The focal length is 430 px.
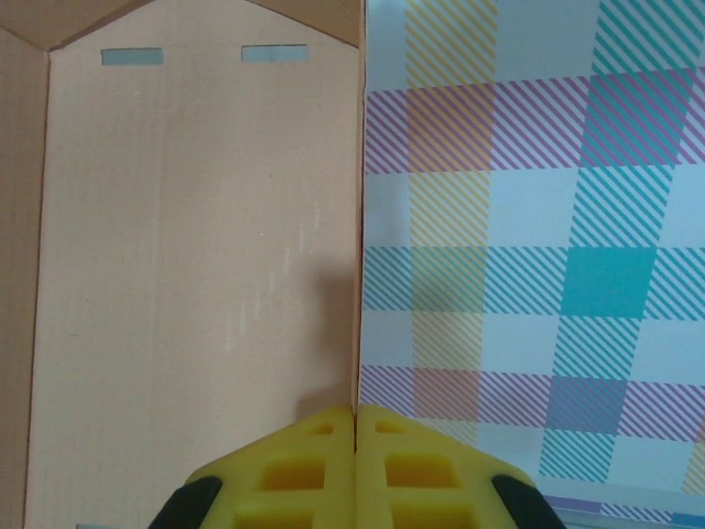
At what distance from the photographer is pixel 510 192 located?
46.7 centimetres

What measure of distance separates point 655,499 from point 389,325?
448mm

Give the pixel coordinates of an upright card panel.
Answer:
[197, 276]

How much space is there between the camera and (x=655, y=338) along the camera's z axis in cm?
50.1

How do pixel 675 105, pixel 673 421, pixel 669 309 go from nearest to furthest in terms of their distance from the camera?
pixel 675 105, pixel 669 309, pixel 673 421

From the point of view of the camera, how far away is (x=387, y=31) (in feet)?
1.41

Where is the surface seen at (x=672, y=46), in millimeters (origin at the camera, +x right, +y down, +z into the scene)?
(295, -199, 389)

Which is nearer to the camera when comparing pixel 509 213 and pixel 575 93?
pixel 575 93

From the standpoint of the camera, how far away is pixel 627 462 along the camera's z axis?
0.58m

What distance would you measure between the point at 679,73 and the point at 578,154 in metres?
0.10

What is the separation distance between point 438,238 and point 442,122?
129 mm

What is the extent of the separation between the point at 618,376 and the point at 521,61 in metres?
0.39

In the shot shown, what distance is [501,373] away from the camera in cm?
56.1

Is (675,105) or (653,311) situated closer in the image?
(675,105)

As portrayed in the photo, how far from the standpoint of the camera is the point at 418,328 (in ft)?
1.83

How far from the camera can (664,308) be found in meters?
0.48

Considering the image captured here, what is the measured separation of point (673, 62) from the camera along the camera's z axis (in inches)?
15.49

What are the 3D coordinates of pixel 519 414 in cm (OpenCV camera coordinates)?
(23.3, 20.1, 58.3)
